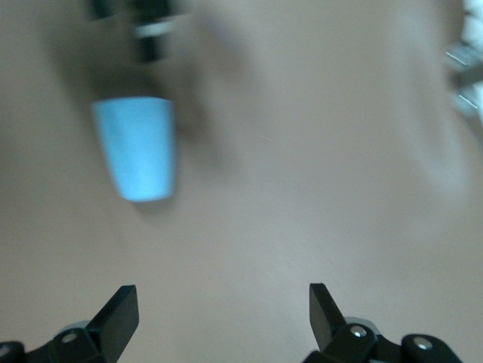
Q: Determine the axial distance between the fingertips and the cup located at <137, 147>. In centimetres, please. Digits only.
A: 16.0
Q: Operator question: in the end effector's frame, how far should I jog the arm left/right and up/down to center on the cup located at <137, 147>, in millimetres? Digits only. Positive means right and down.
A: (-101, -79)
